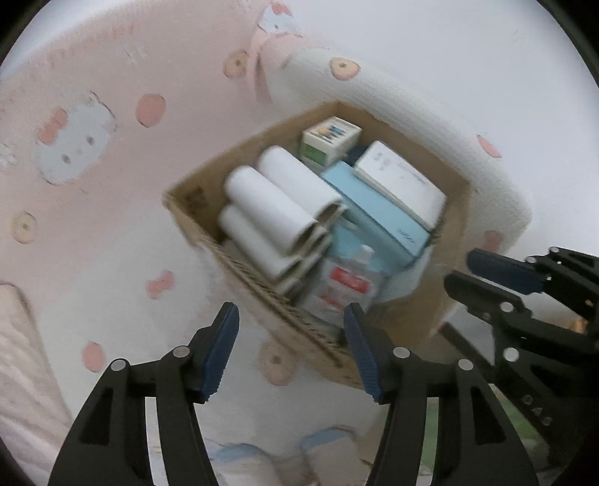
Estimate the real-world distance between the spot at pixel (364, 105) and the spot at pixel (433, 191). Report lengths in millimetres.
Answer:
Somewhere around 194 millimetres.
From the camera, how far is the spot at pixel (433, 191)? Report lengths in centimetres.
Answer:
It's roughly 29.5 centimetres from the lens.
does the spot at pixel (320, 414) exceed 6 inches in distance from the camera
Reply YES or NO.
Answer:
YES.
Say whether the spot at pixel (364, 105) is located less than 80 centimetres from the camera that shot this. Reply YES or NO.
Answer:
YES.
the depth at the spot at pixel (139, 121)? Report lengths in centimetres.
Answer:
It's about 33.4 centimetres away.
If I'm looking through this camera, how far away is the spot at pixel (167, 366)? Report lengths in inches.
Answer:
That's 2.5 inches.
